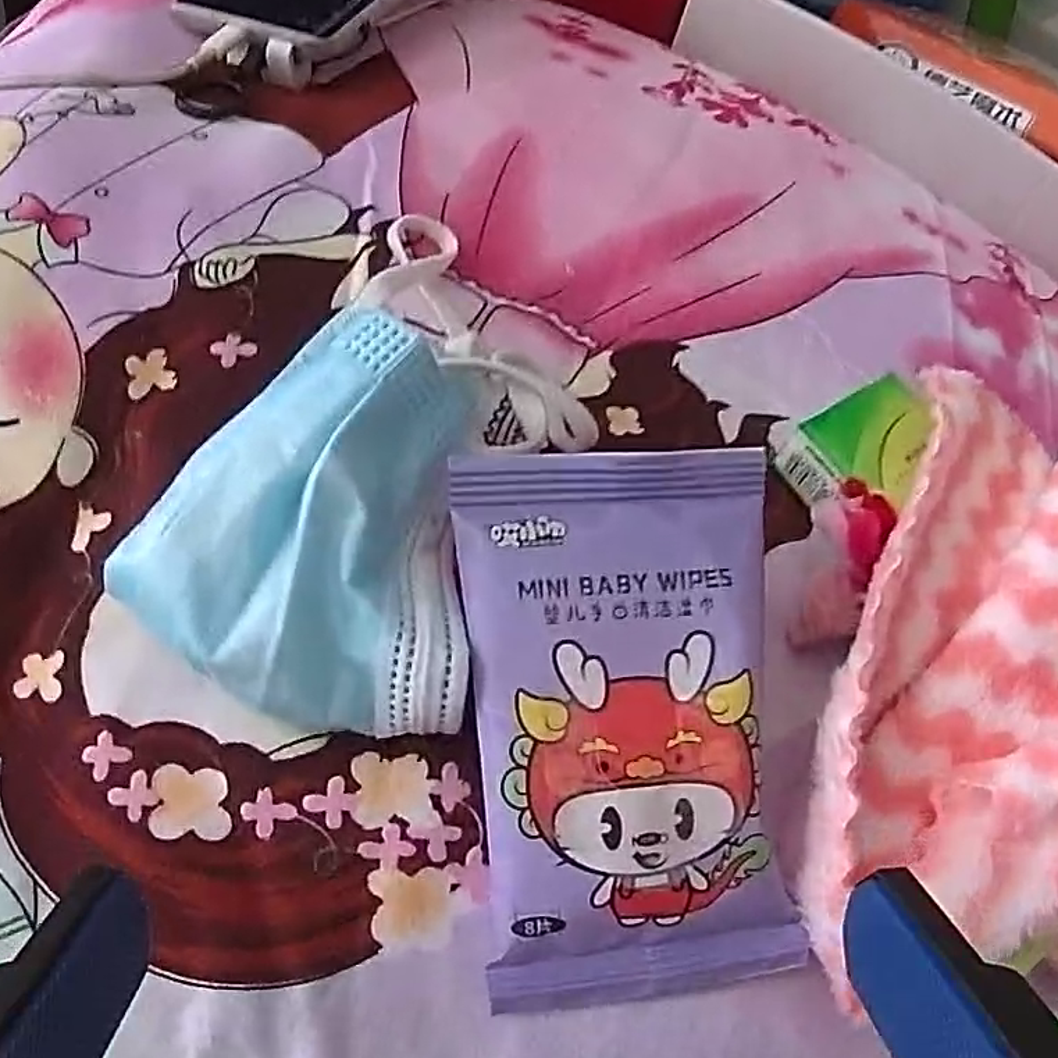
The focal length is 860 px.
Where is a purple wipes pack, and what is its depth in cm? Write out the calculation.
Location: (615, 579)
Opposite edges: (607, 454), (650, 996)
Size in the image = sqrt((650 - 607)^2 + (996 - 454)^2) = 544 px
Real size ≈ 10.5 cm
Depth = focal length * real size / size in the image = 860 * 10.5 / 544 = 16.6 cm
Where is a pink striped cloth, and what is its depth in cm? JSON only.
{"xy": [1039, 723], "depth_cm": 15.0}
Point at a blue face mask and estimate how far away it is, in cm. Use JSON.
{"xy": [289, 560], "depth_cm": 15.1}
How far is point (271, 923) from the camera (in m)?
0.151
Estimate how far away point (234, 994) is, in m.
0.145
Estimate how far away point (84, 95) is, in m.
0.213
